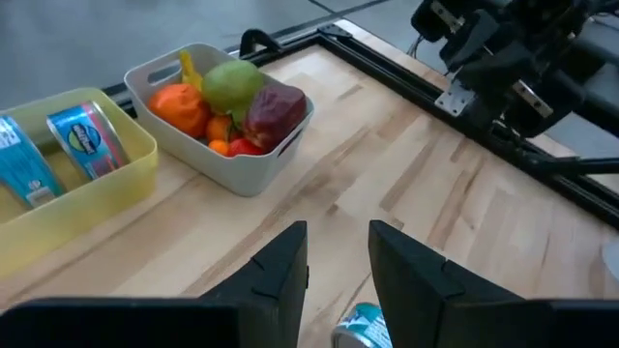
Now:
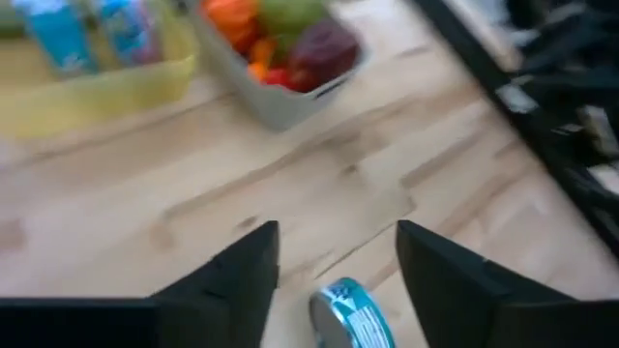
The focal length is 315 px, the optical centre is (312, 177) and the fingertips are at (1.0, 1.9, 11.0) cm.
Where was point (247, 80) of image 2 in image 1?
[211, 158]
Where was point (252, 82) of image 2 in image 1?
[217, 158]
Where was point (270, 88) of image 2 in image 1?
[235, 158]
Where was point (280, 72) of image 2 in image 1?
[239, 141]
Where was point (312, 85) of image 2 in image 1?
[274, 144]
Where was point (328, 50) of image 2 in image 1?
[278, 109]
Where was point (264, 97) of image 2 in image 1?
[232, 167]
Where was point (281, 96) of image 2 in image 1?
[248, 161]
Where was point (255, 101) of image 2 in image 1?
[224, 174]
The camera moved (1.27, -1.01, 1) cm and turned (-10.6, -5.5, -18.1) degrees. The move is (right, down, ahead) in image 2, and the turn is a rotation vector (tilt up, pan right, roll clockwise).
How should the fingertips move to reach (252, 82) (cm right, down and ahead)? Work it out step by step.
Same point in image 1: (217, 158)
Lens distortion: small
Without the rotation = (217, 158) rotated by (10.6, 5.5, 18.1) degrees = (266, 76)
Shift in x = 266 - 252 = 14 px
Pixels from centre = 266 - 312 = -46 px
Depth = (focal length * move right - pixels from centre * move ahead) / shift = (315 * 1.27 - (-46) * 1) / 14 = (400.05 - (-46)) / 14 = 446.05 / 14 = 31.9 cm
Right of the camera = (x - centre x) * depth / focal length = (252 - 312) * 31.9 / 315 = -6.1 cm
Down from the camera = (y - centre y) * depth / focal length = (82 - 177) * 31.9 / 315 = -9.6 cm
Offset = (right, down, depth) - fingertips = (-6.1, -9.6, 31.9) - (1.0, 1.9, 11.0) = (-7.1, -11.5, 20.9) cm
Between the fingers? no
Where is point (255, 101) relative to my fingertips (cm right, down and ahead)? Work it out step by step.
Same point in image 1: (224, 174)
Lens distortion: small
Without the rotation = (224, 174) rotated by (10.6, 5.5, 18.1) degrees = (268, 94)
Shift in x = 268 - 255 = 13 px
Pixels from centre = 268 - 312 = -44 px
Depth = (focal length * move right - pixels from centre * move ahead) / shift = (315 * 1.27 - (-44) * 1) / 13 = (400.05 - (-44)) / 13 = 444.05 / 13 = 34.2 cm
Right of the camera = (x - centre x) * depth / focal length = (255 - 312) * 34.2 / 315 = -6.2 cm
Down from the camera = (y - centre y) * depth / focal length = (101 - 177) * 34.2 / 315 = -8.3 cm
Offset = (right, down, depth) - fingertips = (-6.2, -8.3, 34.2) - (1.0, 1.9, 11.0) = (-7.2, -10.2, 23.2) cm
Between the fingers? no
